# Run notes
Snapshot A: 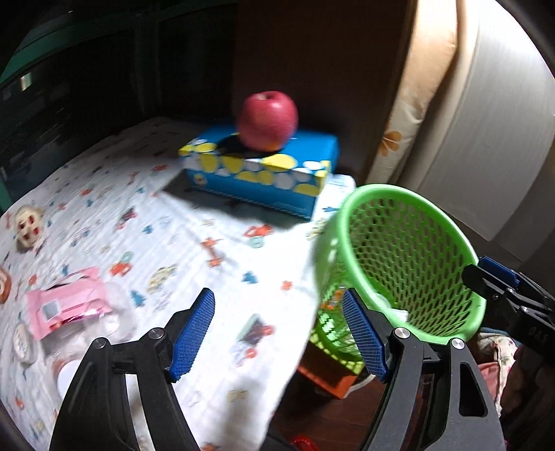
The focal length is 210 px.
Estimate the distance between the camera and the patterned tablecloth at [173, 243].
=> 27.7 centimetres
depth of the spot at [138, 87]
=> 49.5 centimetres
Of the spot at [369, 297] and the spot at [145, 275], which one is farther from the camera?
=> the spot at [145, 275]
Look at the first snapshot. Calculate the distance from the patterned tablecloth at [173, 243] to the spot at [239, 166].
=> 14.1 centimetres
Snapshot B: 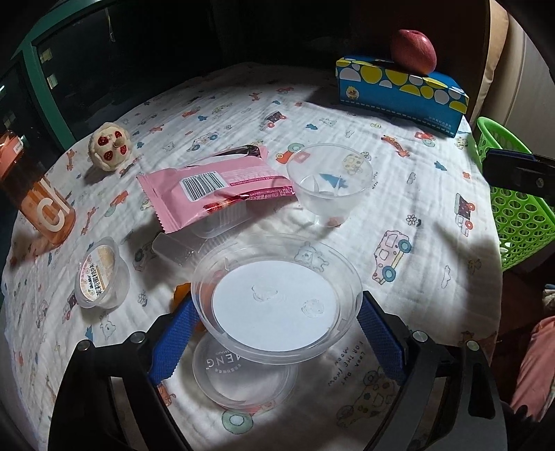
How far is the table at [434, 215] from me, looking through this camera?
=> 16.6 centimetres
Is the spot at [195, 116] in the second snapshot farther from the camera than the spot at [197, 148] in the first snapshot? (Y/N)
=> Y
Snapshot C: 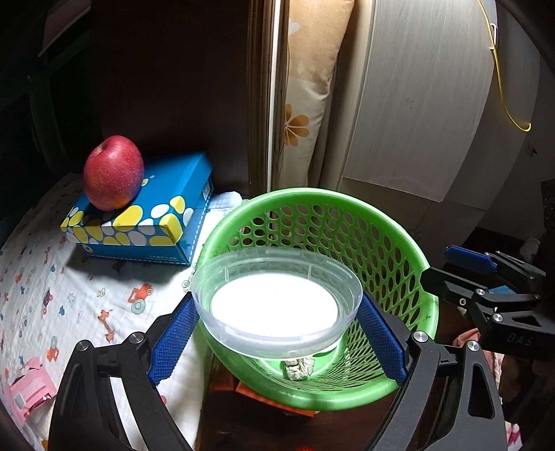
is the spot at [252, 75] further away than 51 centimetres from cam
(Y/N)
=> N
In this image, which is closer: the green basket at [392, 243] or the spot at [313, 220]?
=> the green basket at [392, 243]
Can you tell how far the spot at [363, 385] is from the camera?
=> 14.1 centimetres
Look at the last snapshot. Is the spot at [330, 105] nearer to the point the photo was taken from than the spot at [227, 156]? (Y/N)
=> N
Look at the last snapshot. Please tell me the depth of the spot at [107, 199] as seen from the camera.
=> 18.1 centimetres
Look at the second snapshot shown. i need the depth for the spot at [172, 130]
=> 32.5 centimetres
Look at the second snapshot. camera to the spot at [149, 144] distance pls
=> 31.0 centimetres
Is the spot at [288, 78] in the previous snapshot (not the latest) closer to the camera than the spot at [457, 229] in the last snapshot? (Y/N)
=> Y
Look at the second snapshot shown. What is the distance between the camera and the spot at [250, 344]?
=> 9.6 centimetres
